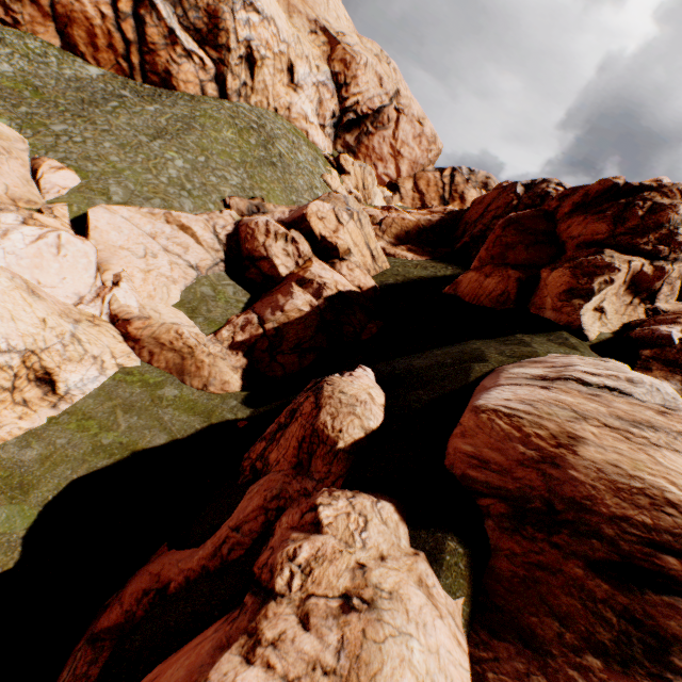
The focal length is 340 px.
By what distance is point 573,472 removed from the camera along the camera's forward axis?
18.4 feet

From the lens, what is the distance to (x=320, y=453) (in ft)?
28.8

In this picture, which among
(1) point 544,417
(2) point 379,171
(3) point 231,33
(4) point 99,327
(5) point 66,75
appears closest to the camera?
(1) point 544,417

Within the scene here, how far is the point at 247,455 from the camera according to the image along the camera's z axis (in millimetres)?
11875

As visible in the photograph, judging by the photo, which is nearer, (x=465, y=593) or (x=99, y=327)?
(x=465, y=593)

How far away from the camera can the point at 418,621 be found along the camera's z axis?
4398mm

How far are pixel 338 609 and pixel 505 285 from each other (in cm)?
1903

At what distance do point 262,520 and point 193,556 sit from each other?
219 centimetres

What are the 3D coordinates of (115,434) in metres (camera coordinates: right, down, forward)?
(-9.58, 3.96, 14.49)

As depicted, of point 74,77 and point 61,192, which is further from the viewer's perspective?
point 74,77

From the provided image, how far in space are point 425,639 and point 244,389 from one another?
50.1 ft

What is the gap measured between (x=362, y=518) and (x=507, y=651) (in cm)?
253

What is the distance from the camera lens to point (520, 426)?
21.7ft

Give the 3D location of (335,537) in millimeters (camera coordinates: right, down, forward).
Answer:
(-94, 3140, 5445)

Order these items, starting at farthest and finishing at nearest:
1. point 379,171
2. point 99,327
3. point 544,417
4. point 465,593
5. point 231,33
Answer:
point 379,171
point 231,33
point 99,327
point 544,417
point 465,593

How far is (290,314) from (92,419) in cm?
1117

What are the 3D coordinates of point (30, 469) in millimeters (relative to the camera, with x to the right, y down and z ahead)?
(-11365, 4698, 12477)

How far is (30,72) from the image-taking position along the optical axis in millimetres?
30875

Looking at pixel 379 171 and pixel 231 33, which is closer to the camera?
pixel 231 33

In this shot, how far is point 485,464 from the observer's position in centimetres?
645

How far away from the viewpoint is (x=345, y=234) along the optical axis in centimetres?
2897

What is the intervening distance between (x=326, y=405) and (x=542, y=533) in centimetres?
577

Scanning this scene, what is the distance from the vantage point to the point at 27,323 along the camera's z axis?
13.4 meters
